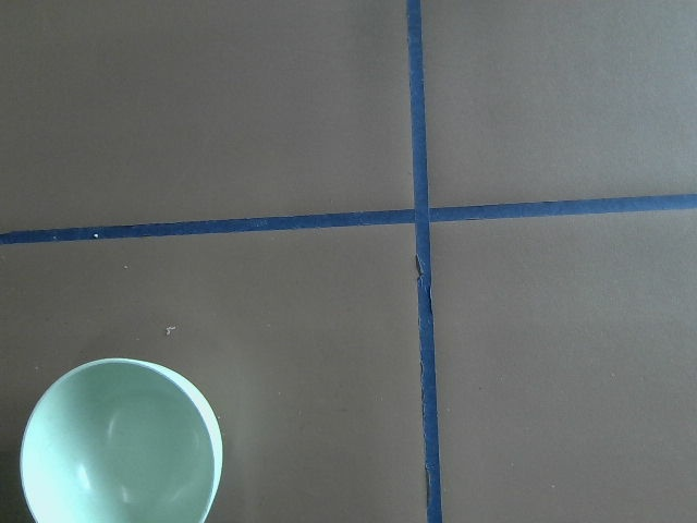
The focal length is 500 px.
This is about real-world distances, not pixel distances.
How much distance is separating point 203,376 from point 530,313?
24.4 cm

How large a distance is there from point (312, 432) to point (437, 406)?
0.093m

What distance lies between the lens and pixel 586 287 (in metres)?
0.350

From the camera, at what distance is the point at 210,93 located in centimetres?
38.7

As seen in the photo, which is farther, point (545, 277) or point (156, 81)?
point (156, 81)

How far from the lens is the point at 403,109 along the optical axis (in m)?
0.370

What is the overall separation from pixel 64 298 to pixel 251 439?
0.183 meters

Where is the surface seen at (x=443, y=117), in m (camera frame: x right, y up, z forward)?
(0.068, 0.104, 0.367)

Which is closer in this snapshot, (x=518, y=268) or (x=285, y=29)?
(x=518, y=268)

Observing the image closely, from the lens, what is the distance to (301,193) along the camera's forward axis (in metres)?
0.376

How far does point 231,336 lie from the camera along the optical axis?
37.8 cm

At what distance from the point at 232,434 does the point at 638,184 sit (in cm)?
34.2

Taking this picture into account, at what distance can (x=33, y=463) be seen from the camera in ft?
1.103

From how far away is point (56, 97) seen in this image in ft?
1.318

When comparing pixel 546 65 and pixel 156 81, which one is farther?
pixel 156 81

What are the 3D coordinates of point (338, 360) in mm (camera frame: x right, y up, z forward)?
(-9, -73, 368)

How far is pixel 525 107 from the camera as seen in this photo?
360 millimetres

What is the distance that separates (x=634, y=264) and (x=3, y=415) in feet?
1.598

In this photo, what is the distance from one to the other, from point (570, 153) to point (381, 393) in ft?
0.713

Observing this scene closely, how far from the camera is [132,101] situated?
394mm

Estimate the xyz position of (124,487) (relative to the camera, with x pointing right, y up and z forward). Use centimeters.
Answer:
(-16.6, -16.8, 37.1)
